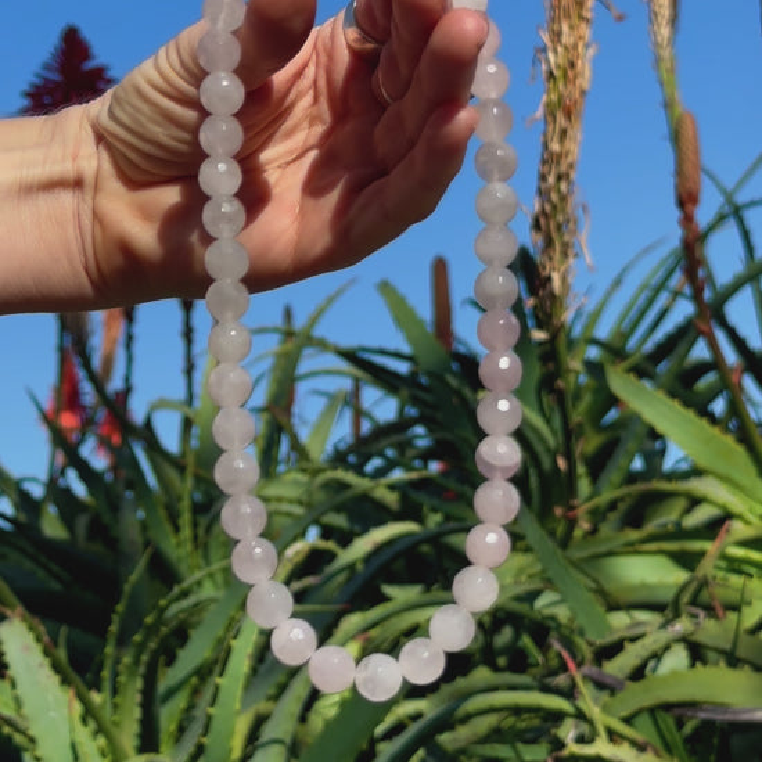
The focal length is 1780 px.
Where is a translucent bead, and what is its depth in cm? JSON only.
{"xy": [378, 678], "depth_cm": 44.8}
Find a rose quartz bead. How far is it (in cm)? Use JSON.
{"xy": [496, 502], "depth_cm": 46.0}
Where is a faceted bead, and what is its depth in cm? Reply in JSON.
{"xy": [421, 661], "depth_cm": 44.9}
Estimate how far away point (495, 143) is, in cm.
44.8
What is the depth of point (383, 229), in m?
0.454
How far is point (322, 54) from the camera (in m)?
0.471
